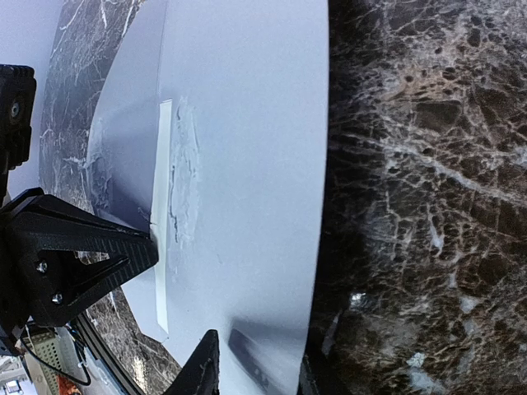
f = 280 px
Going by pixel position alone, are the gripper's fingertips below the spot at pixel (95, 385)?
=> no
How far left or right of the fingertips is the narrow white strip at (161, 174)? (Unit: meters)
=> 0.049 meters to the left
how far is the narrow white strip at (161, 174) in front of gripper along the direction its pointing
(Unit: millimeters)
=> 68 millimeters
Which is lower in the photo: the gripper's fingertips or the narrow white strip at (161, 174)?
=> the gripper's fingertips
